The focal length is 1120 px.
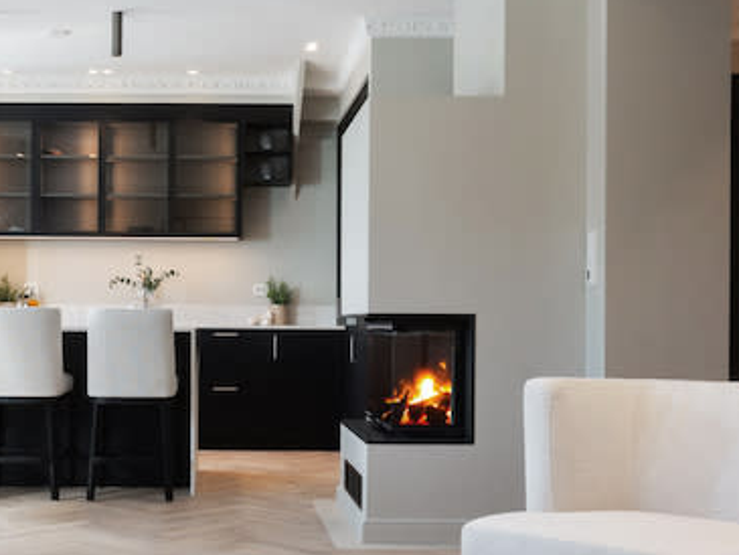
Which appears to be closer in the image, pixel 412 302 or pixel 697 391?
pixel 697 391

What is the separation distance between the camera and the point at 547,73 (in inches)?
194

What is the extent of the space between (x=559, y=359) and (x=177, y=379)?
203 centimetres

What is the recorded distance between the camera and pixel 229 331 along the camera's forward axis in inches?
312

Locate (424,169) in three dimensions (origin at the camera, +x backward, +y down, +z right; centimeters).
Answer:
(-483, -45, 21)

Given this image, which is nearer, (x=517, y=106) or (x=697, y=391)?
(x=697, y=391)

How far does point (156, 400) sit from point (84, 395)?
46cm

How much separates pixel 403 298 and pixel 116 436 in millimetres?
1960

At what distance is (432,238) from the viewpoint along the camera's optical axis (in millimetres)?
4807

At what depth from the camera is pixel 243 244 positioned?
874 centimetres

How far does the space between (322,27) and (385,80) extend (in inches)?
23.3

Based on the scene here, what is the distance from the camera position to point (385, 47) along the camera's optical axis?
6743mm

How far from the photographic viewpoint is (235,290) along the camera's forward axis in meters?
8.73

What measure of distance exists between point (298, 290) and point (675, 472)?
237 inches

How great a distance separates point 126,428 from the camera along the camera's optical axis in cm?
582

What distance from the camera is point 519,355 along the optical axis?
15.8ft

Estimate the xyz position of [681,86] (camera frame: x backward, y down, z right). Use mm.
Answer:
(-4671, -733, 1187)

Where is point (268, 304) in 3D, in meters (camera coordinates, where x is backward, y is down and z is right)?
(-8.72, 0.22, -0.81)

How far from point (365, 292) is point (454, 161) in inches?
26.1

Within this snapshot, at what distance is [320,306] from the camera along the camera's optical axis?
8.76 metres
